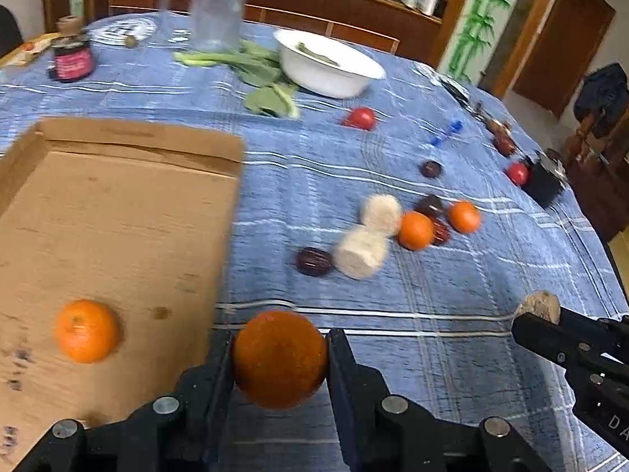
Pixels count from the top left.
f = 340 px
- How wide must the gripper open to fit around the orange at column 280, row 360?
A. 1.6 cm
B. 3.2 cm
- B.
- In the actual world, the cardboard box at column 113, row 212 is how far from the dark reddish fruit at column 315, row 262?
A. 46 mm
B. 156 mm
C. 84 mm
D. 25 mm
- B.
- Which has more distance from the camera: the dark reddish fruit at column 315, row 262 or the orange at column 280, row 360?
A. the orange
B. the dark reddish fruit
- B.
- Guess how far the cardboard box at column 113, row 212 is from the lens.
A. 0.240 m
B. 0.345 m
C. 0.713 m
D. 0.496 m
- A.
